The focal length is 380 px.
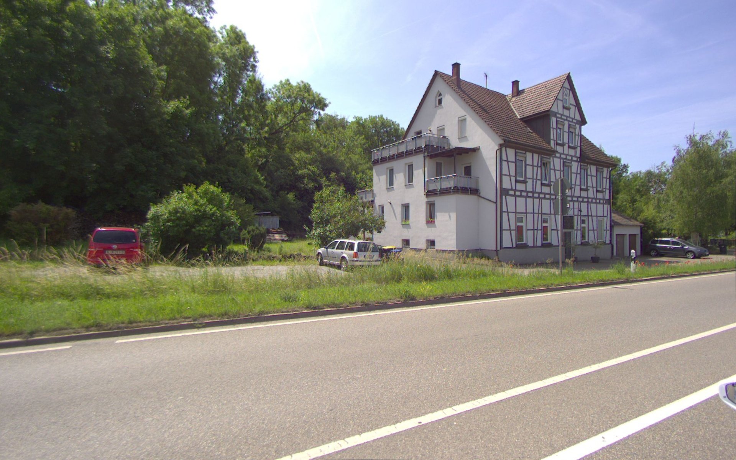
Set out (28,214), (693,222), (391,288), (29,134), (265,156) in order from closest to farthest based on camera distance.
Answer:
(391,288), (28,214), (29,134), (693,222), (265,156)

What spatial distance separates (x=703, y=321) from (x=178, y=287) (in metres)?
9.60

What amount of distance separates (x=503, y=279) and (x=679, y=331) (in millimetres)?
4520

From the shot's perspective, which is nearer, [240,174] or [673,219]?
[240,174]

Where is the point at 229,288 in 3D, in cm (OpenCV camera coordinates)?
(-307, 117, 821)

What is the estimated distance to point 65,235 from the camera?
18609mm

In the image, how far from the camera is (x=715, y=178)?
39.7 m

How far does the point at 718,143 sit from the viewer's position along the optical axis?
141 ft

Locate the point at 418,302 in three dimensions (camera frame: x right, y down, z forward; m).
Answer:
(1.01, 1.41, 8.00)

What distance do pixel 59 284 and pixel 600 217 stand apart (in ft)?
123

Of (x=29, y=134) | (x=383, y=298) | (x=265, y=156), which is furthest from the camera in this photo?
(x=265, y=156)

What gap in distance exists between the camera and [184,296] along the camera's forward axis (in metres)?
6.67

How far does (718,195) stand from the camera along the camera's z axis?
40.7 meters

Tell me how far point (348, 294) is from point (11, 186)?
23.9 meters

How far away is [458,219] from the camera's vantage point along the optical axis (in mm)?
25616

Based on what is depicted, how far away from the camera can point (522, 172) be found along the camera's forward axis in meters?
26.9

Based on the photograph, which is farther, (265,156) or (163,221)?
(265,156)

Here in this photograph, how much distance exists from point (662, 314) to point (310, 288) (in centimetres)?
697

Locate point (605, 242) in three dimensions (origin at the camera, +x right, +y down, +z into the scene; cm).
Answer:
(2128, 87, 3415)

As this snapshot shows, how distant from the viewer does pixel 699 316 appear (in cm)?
704

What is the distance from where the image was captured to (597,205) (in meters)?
33.5

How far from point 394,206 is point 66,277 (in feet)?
80.6

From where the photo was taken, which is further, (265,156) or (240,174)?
(265,156)
